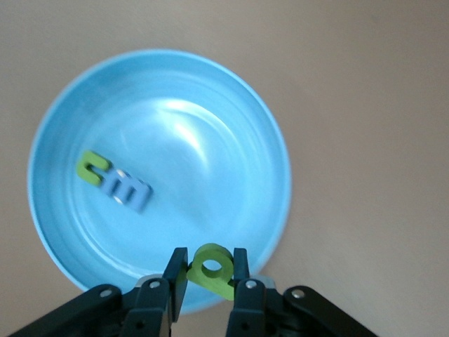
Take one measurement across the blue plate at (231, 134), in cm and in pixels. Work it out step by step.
Actual size ≈ 19.6 cm
Edges: (27, 185), (286, 150)
Size in the image = √((286 - 27)² + (185 - 150)²) = 261 px
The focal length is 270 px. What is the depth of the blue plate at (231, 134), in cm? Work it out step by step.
Depth = focal length · actual size / size in the image = 270 · 19.6 / 261 = 20.3 cm
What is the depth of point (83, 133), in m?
0.22
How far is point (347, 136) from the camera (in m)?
0.23
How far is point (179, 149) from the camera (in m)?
0.23
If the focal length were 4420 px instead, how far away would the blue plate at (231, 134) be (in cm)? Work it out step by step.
Depth = focal length · actual size / size in the image = 4420 · 19.6 / 261 = 331.9 cm
